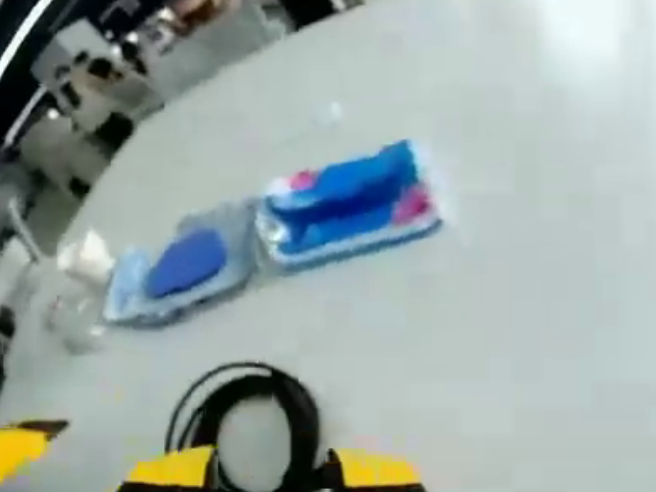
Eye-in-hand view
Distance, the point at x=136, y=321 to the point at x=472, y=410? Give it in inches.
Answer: approx 12.4 inches
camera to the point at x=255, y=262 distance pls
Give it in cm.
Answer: It's 28.4 centimeters away.
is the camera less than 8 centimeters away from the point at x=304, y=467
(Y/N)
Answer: N
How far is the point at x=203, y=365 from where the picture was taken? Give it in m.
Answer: It's 0.247 meters away.
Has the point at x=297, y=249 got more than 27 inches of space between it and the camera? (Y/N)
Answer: N
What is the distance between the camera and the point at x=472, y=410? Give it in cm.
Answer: Around 15.3 centimeters.
